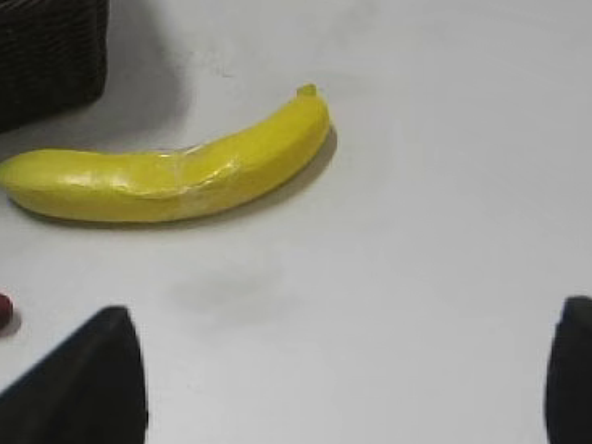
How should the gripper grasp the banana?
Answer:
Gently, across its middle
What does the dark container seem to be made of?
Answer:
It seems to be made of a woven material, like wicker.
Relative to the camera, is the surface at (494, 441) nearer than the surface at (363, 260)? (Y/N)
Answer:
Y.
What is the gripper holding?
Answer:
Nothing, it's open and empty
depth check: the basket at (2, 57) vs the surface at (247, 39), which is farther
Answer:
The surface at (247, 39).
